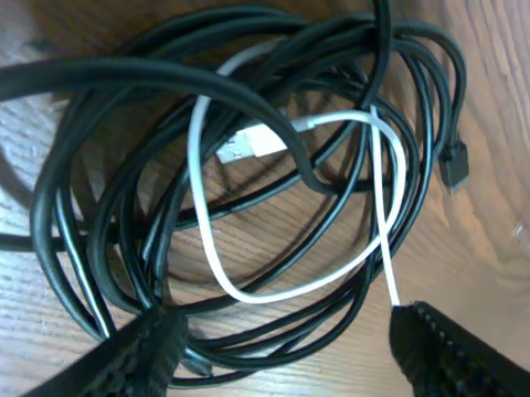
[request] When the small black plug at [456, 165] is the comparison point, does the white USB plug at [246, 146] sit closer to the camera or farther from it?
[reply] closer
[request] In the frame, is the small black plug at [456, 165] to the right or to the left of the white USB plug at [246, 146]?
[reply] right
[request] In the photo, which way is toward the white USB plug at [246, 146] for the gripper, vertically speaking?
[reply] up
